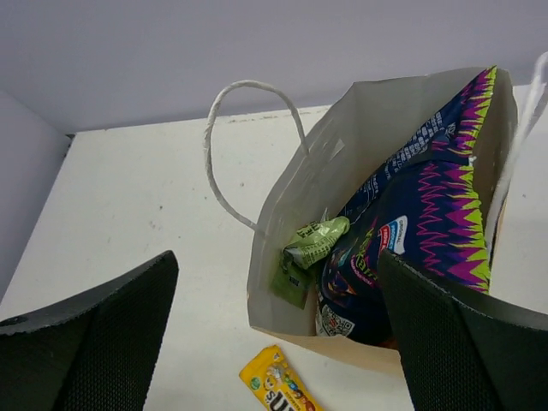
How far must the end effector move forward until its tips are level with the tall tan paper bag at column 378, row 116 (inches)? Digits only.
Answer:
6
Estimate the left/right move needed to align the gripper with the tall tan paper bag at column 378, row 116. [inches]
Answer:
3 right
